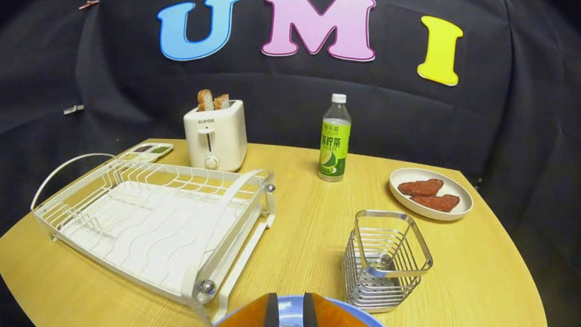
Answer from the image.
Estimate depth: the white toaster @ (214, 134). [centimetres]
49.9 cm.
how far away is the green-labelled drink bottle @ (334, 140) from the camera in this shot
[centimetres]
49.0 cm.
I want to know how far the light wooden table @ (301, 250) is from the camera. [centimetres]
33.2 cm.
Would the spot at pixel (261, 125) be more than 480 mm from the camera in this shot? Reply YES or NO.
YES.
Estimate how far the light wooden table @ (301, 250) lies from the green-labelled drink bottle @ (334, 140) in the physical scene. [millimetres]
265 mm.
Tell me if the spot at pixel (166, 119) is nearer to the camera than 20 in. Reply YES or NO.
NO.
